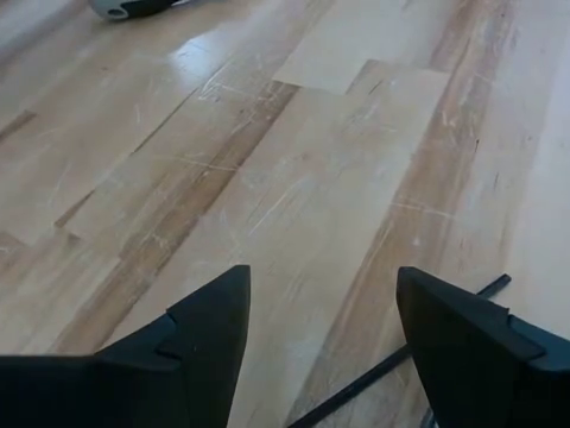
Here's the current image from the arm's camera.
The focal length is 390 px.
Point [268, 105] sits 20 cm from the camera.
Measured from the camera, point [431, 388] is 9 cm away.
In camera coordinates, point [443, 143] has a depth of 17 cm.
The Euclidean distance from point [179, 250] to point [329, 109] measures 10 cm.
Relative to the camera, point [251, 326] sits at a depth of 13 cm.
The estimated depth of point [329, 109] from the camera is 19 cm.
